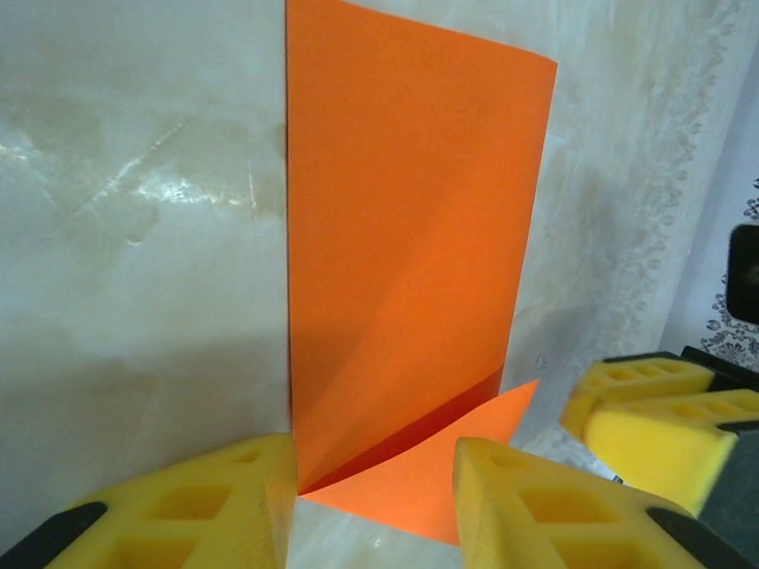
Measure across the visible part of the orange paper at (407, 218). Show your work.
Actual size ≈ 13.0 cm
Edges: (384, 521), (422, 25)
Size in the image = √((422 - 384)² + (521 - 25)²) = 497 px
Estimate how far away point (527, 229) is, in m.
0.165
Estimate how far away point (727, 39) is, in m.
0.368
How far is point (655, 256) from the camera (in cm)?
37.8
